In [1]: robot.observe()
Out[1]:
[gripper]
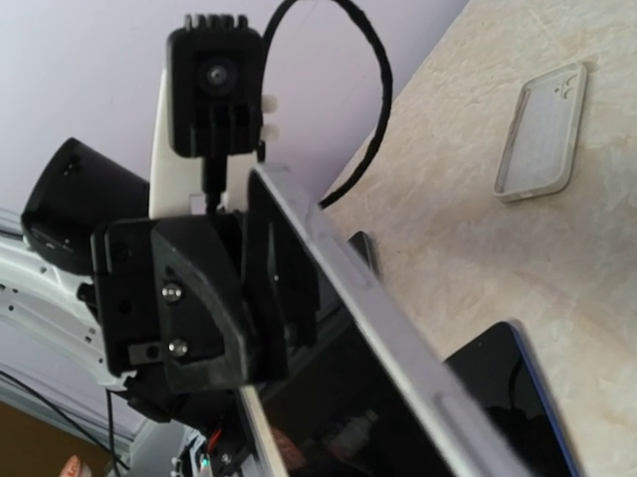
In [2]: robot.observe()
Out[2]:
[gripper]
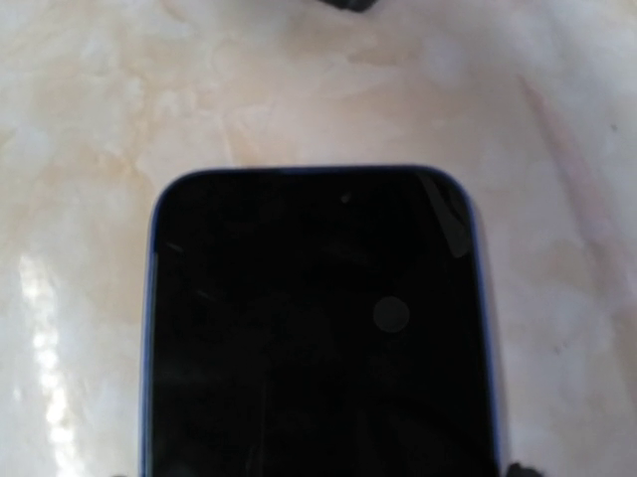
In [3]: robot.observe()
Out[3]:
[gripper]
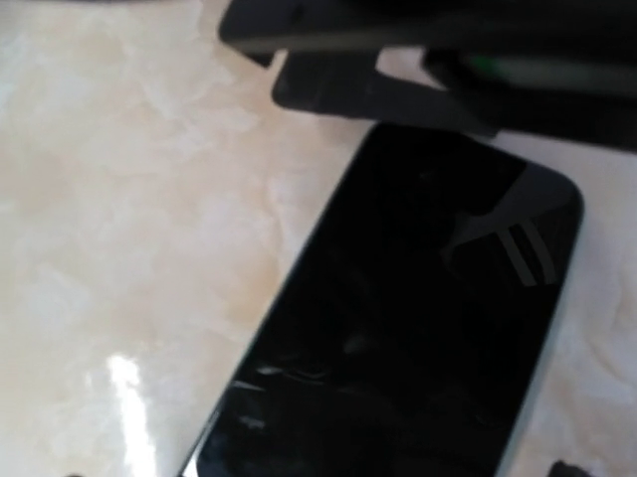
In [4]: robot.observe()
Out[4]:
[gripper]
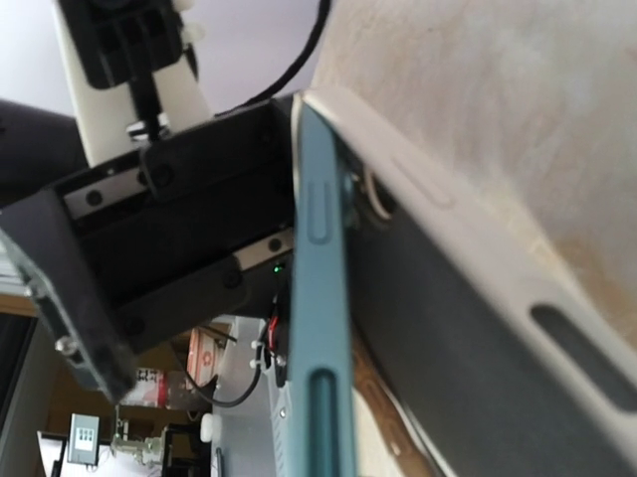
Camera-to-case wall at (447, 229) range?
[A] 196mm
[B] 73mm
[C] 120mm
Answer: [B] 73mm
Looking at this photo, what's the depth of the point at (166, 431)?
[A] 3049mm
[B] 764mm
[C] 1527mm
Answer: [A] 3049mm
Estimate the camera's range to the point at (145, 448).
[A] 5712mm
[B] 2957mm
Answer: [B] 2957mm
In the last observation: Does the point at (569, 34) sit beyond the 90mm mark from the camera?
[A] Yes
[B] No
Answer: [A] Yes
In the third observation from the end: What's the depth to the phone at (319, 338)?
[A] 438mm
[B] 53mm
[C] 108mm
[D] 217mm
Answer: [C] 108mm
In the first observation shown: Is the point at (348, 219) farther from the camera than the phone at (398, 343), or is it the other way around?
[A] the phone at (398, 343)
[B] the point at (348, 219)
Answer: [B] the point at (348, 219)
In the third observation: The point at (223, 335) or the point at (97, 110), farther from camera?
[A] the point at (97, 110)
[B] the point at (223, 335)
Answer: [A] the point at (97, 110)
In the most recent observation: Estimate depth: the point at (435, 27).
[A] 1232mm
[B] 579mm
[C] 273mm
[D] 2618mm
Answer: [C] 273mm
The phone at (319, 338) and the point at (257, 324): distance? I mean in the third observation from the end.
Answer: 13mm
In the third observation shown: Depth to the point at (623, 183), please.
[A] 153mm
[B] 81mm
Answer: [A] 153mm
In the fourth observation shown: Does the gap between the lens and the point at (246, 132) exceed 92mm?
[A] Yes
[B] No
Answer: [A] Yes
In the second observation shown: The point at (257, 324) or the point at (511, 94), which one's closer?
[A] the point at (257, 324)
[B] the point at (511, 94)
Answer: [A] the point at (257, 324)
